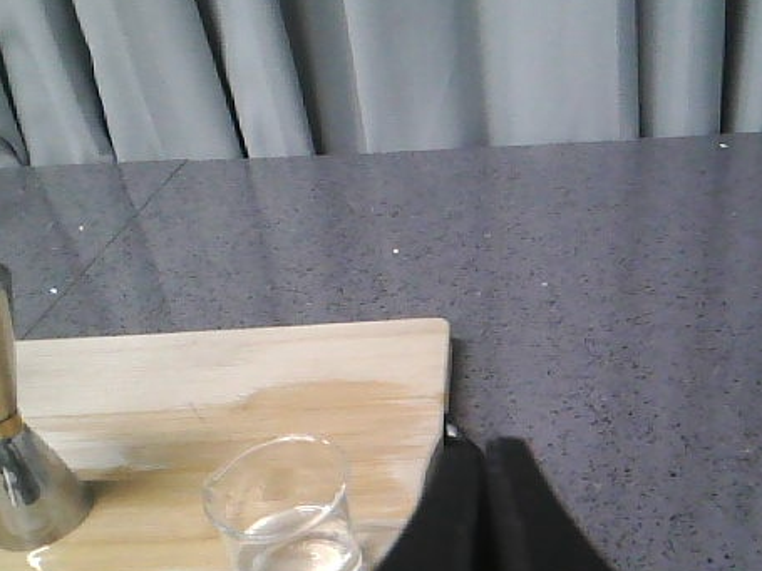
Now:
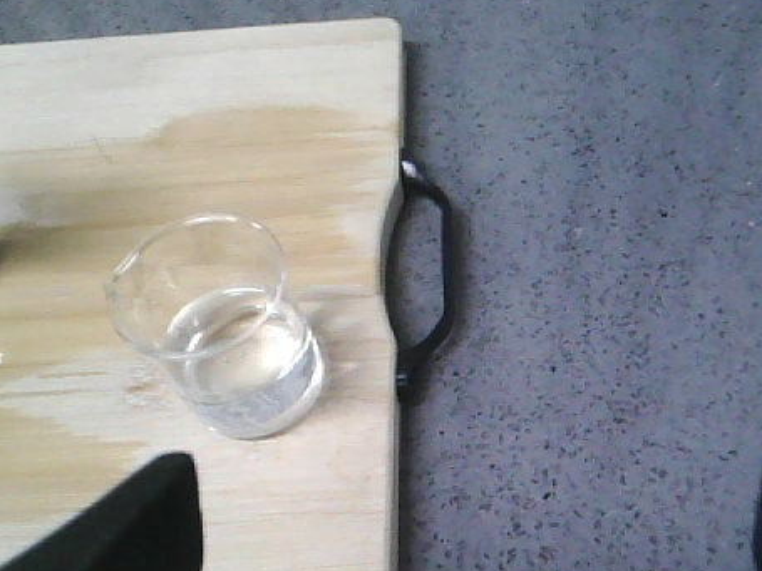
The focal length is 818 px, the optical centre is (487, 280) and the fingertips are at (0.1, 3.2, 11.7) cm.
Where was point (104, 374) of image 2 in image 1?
out of view
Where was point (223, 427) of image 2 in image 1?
out of view
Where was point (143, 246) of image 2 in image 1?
[238, 460]
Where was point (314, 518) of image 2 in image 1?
out of view
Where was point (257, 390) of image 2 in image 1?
out of view
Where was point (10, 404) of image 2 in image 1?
out of view
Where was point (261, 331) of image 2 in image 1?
[319, 547]
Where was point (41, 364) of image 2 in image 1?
out of view
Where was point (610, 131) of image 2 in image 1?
[624, 407]
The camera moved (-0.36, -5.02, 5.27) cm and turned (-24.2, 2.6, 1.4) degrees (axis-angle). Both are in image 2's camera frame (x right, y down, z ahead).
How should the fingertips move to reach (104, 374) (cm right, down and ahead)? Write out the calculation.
Match in image 1: out of view, so can't triangulate
Estimated depth: about 28.4 cm
Right of the camera = (x - centre x) * depth / focal length = (104 - 487) * 28.4 / 818 = -13.3 cm
Down from the camera = (y - centre y) * depth / focal length = (374 - 280) * 28.4 / 818 = 3.3 cm
Offset = (right, down, depth) - fingertips = (-13.3, 3.3, 28.4) - (0.1, 3.2, 11.7) = (-13.4, 0.1, 16.7) cm
Between the fingers? no
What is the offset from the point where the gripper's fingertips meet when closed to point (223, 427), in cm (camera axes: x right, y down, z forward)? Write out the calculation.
Match in image 1: out of view, so can't triangulate
Estimated depth: about 26.3 cm
Right of the camera = (x - centre x) * depth / focal length = (223 - 487) * 26.3 / 818 = -8.5 cm
Down from the camera = (y - centre y) * depth / focal length = (427 - 280) * 26.3 / 818 = 4.7 cm
Offset = (right, down, depth) - fingertips = (-8.5, 4.7, 26.3) - (0.1, 3.2, 11.7) = (-8.6, 1.5, 14.6) cm
Between the fingers? no
